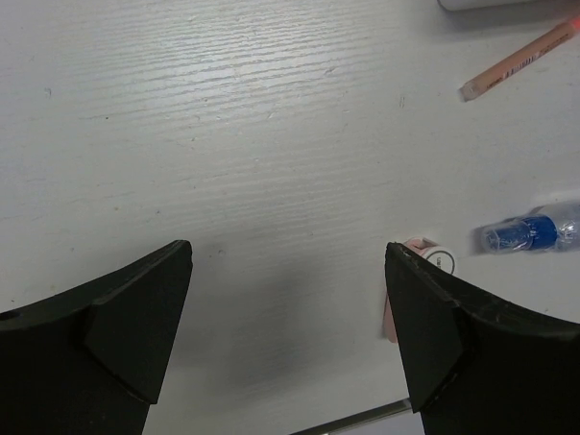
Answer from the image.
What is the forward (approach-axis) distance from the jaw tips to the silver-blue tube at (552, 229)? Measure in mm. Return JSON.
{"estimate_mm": 60}
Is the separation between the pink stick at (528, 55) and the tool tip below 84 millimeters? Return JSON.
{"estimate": false}
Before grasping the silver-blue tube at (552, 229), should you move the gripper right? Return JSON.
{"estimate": true}
